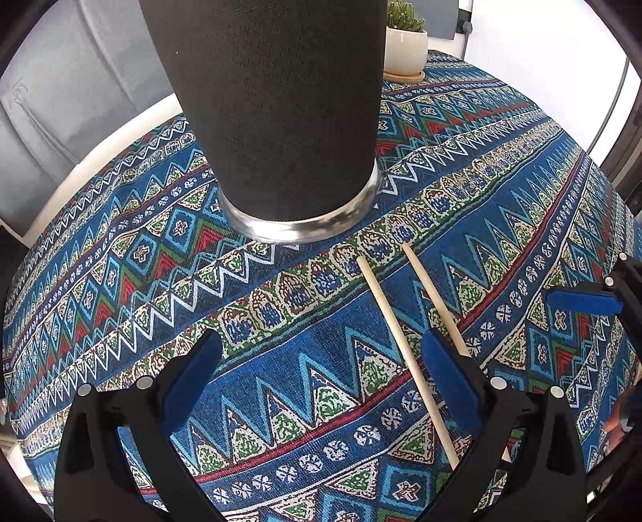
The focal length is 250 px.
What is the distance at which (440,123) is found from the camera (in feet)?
0.63

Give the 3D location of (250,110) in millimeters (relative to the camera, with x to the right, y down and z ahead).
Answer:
(-25, -55, 75)

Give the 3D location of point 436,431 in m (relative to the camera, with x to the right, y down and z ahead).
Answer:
(0.057, 0.084, 0.091)

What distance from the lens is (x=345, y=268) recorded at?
0.439ft

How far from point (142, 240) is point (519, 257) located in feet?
0.90

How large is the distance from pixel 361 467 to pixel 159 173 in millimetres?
270

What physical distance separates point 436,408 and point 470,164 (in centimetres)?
18.2

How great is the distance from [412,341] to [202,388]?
99 millimetres

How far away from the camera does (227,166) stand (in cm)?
10.8

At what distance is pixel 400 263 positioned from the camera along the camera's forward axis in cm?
13.3

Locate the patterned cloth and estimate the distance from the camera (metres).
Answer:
(120, 281), 0.140 metres

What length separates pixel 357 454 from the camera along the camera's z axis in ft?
0.30

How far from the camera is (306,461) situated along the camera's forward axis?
0.296 feet

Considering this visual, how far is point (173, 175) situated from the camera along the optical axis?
18.3 cm

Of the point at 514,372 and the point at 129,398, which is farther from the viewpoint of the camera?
the point at 514,372

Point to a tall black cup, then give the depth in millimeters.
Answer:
[265, 121], 80 millimeters

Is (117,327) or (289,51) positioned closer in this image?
(289,51)

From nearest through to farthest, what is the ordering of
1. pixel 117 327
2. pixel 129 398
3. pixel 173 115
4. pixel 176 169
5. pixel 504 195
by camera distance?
pixel 129 398 < pixel 117 327 < pixel 504 195 < pixel 176 169 < pixel 173 115

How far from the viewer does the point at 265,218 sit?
13.6cm
